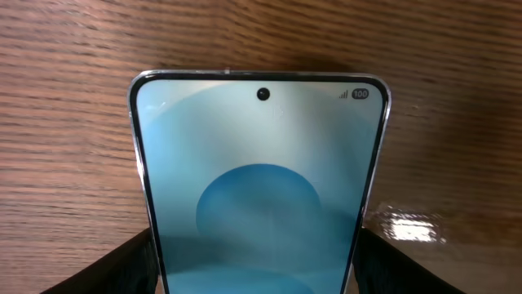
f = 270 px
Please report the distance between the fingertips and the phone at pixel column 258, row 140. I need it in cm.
4.2cm.

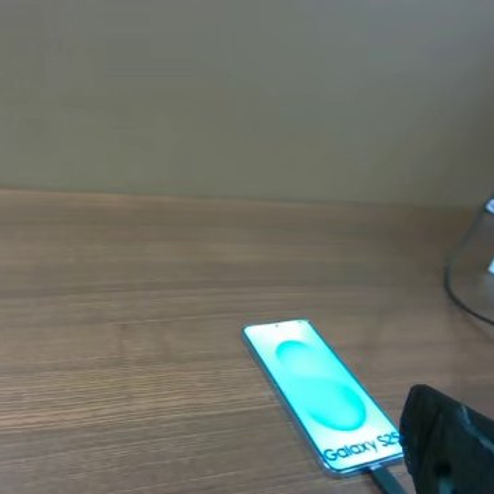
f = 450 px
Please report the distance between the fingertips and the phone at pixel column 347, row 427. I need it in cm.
26.2cm.

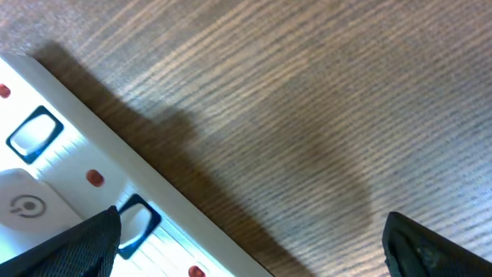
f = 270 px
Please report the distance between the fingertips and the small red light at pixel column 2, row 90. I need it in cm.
11.4cm.

